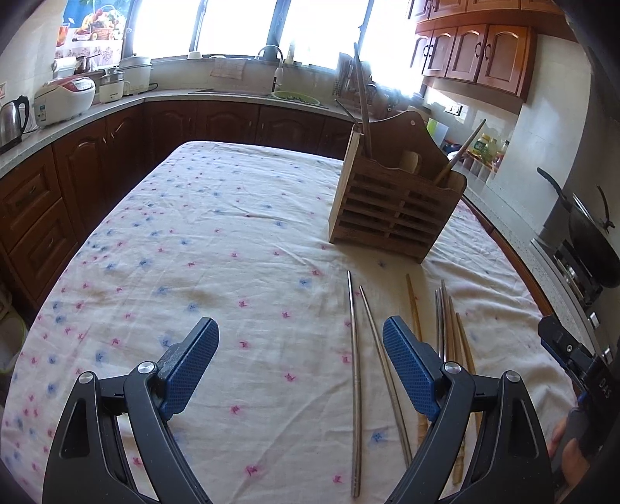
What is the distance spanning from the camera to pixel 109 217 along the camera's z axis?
0.802ft

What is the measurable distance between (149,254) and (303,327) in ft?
0.570

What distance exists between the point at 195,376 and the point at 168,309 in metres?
0.119

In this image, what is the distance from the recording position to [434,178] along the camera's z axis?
26.7 centimetres

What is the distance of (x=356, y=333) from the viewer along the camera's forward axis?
20.2cm

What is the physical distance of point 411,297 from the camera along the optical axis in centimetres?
25.0

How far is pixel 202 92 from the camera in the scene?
3.680 feet

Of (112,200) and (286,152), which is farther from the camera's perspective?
(112,200)

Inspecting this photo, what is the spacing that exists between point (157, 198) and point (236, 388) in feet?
0.921

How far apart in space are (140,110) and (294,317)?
144.2 cm

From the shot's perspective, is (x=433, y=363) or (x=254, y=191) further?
(x=254, y=191)

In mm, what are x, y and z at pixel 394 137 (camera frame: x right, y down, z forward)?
(120, -147, 258)

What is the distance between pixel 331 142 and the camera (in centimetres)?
121.4

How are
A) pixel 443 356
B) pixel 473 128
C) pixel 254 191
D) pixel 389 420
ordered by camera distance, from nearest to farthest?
pixel 389 420
pixel 443 356
pixel 254 191
pixel 473 128

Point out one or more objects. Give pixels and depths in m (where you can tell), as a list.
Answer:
- sink (278, 93): 1.222 m
- slatted wooden utensil holder (391, 209): 0.261 m
- stove (573, 271)
- flowered tablecloth (216, 240): 0.256 m

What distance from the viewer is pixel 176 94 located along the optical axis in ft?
3.286

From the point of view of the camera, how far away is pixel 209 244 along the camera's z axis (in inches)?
9.79

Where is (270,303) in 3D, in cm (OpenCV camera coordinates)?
(-2.5, 4.4, 21.0)
